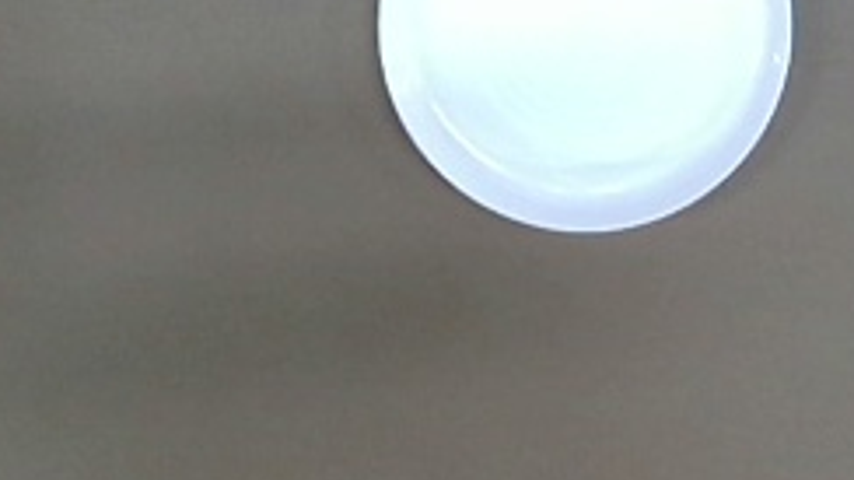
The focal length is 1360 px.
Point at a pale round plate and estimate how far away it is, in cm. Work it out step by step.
Location: (586, 89)
Edge pixels: (379, 26), (789, 26)
Span in the image = 789 − 379 = 410 px
Real span ≈ 18.4 cm
Distance = focal length × real span / span in the image = 1360 × 18.4 / 410 = 61.0 cm
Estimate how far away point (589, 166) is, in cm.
62.3
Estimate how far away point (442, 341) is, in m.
0.64
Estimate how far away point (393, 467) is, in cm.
64.5
